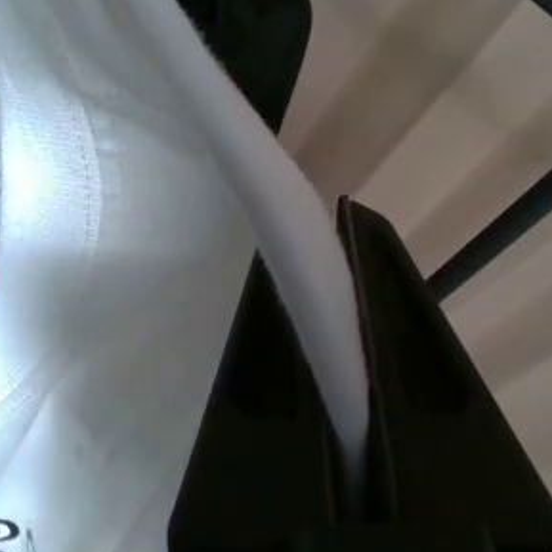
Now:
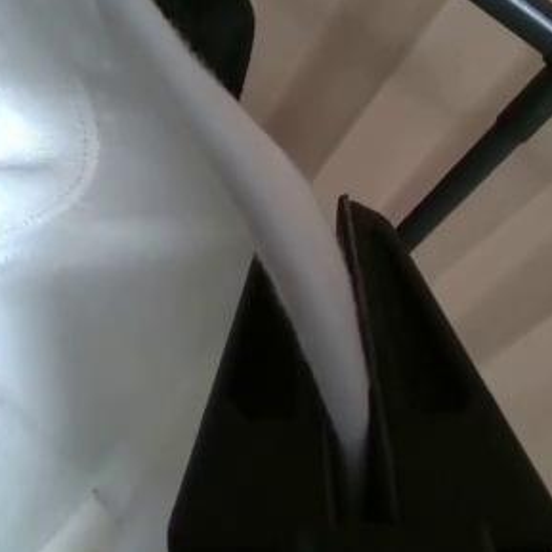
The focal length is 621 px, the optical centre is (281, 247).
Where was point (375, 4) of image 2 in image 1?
[434, 14]
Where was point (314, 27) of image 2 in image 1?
[369, 34]
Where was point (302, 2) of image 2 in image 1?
[359, 9]
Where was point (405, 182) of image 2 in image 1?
[452, 193]
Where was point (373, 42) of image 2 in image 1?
[429, 52]
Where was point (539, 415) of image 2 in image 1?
out of view
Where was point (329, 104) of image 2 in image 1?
[379, 111]
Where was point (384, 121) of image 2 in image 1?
[435, 131]
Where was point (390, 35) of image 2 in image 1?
[447, 45]
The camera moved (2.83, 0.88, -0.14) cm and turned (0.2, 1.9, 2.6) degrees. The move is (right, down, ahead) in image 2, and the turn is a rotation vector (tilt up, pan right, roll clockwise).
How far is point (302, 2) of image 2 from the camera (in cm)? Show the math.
Match in image 1: (359, 9)
Lens distortion: small
Corrected for the turn = (359, 9) rotated by (-0.2, -1.9, -2.6) degrees = (327, 9)
Shift in x = 327 - 302 = 25 px
Pixels from centre = 327 - 281 = 46 px
Depth = (focal length × move right - pixels from centre × move ahead) / shift = (621 × 2.83 - 46 × (-0.14)) / 25 = (1757.43 - (-6.44)) / 25 = 1763.87 / 25 = 70.6 cm
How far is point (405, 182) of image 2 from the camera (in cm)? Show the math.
Match in image 1: (452, 193)
Lens distortion: small
Corrected for the turn = (452, 193) rotated by (-0.2, -1.9, -2.6) degrees = (427, 188)
Shift in x = 427 - 405 = 22 px
Pixels from centre = 427 - 281 = 146 px
Depth = (focal length × move right - pixels from centre × move ahead) / shift = (621 × 2.83 - 146 × (-0.14)) / 22 = (1757.43 - (-20.44)) / 22 = 1777.87 / 22 = 80.8 cm
